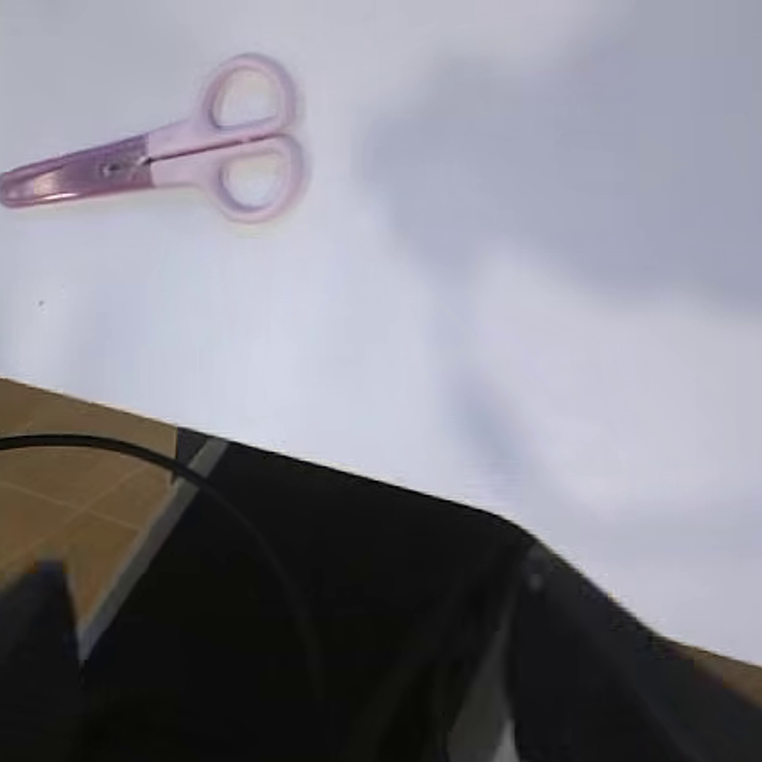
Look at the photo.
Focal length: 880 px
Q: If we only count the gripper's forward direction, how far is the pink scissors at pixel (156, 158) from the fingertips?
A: Approximately 22.0 centimeters.
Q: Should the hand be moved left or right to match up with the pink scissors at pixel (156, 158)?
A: Pretty sure it's left.
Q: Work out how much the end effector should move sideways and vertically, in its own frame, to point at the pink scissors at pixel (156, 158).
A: The gripper should go 4.2 centimeters left and 2.1 centimeters up.
